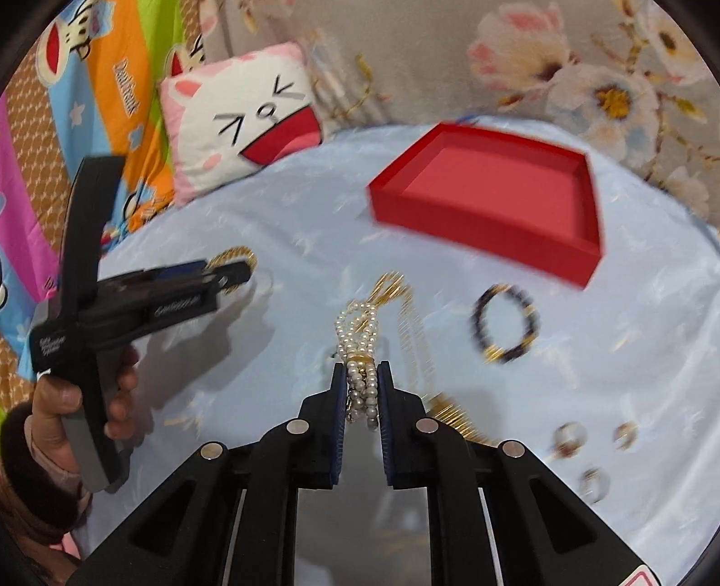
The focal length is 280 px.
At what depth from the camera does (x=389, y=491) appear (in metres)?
0.13

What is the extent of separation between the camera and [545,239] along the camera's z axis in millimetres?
199

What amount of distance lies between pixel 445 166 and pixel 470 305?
0.849 ft

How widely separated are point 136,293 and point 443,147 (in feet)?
1.53

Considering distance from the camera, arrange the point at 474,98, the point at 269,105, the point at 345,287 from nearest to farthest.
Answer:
the point at 345,287 → the point at 474,98 → the point at 269,105

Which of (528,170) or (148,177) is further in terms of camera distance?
(148,177)

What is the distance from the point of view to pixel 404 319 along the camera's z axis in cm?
21.3

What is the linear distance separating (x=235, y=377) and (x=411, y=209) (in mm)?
220

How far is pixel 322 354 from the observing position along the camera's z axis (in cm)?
20.0

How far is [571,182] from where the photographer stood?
305 millimetres

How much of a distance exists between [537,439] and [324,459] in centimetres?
14.4

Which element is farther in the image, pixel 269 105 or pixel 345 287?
pixel 269 105

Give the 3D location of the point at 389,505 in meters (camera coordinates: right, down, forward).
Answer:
(0.016, 0.116, 0.122)

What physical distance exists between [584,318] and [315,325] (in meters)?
0.23

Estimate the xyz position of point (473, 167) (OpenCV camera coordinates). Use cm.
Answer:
(16.6, -18.7, 36.2)

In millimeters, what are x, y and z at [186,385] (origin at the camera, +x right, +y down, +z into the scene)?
(-143, 74, 191)

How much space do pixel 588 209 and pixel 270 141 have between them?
548mm

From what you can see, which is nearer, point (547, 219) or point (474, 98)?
point (547, 219)

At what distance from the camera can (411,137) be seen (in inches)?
18.23

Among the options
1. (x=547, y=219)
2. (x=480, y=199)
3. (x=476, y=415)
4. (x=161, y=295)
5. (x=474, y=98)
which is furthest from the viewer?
(x=474, y=98)

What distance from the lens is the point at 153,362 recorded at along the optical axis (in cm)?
21.0

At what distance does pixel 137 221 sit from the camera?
46.4 centimetres

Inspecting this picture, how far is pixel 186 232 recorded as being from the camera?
0.38 meters
